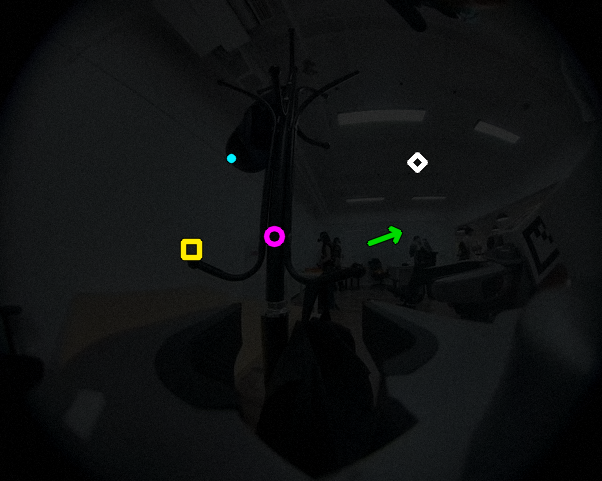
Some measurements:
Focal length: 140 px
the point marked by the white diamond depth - 9.7 ft
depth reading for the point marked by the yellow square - 3.4 ft
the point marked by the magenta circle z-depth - 0.8 ft
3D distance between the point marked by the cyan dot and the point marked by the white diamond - 15.1 ft
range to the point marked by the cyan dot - 1.0 ft
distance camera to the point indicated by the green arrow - 13.6 ft
